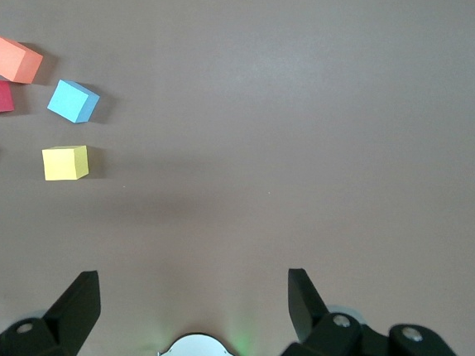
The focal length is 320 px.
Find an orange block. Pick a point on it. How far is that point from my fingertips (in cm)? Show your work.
Where the fingertips would meet: at (194, 275), depth ≈ 16.4 cm
Orange block: at (11, 58), depth ≈ 57.9 cm
Ahead = object depth - fingertip depth = 57.9 - 16.4 = 41.5 cm
Right of the fingertips ≈ -36.1 cm
Down from the fingertips ≈ -24.3 cm
Total distance = √(ahead² + right² + down²) = √(41.5² + (-36.1)² + (-24.3)²) = 60.1 cm
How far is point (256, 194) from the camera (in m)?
0.676
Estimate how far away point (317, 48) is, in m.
0.626
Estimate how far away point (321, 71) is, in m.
0.634
